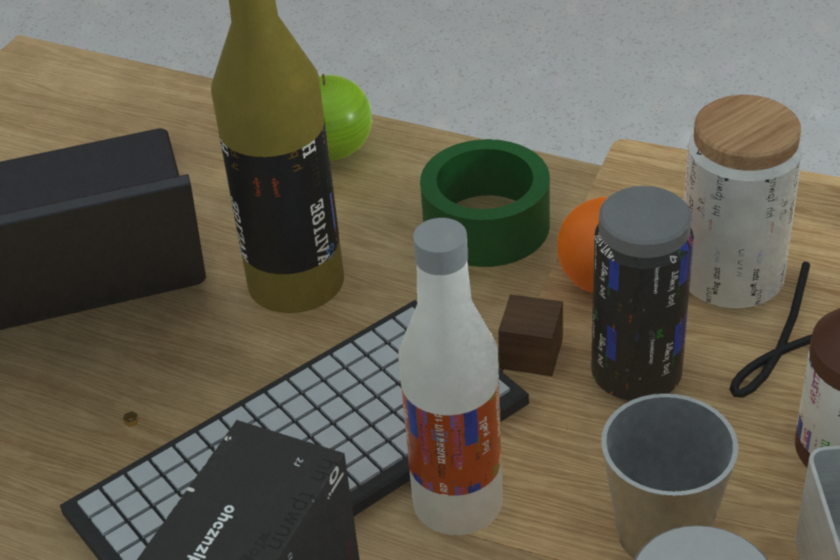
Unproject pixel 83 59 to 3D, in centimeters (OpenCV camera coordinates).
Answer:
(-32.1, -21.0, 140.8)

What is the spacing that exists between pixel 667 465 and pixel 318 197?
31.7cm

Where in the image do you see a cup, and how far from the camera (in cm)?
(666, 460), 94.9 cm

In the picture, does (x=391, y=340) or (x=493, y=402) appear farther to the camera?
(x=391, y=340)

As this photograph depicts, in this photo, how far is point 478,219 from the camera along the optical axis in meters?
1.122

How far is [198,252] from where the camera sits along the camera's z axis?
109.5cm

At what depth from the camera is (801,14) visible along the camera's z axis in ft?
8.287

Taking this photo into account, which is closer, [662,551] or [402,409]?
[662,551]

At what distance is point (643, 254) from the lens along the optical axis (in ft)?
3.087

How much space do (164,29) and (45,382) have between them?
162.2 cm

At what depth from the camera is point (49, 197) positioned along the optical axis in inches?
48.54

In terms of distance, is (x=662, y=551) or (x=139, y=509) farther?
(x=139, y=509)

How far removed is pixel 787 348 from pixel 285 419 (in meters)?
0.362

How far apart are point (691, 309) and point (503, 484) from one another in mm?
219

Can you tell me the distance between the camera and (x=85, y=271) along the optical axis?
42.14 inches

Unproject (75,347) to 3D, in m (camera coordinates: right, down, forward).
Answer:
(-0.260, 0.051, 1.113)

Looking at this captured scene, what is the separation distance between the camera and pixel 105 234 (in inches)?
39.99

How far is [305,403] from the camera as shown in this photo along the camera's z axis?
3.382 feet
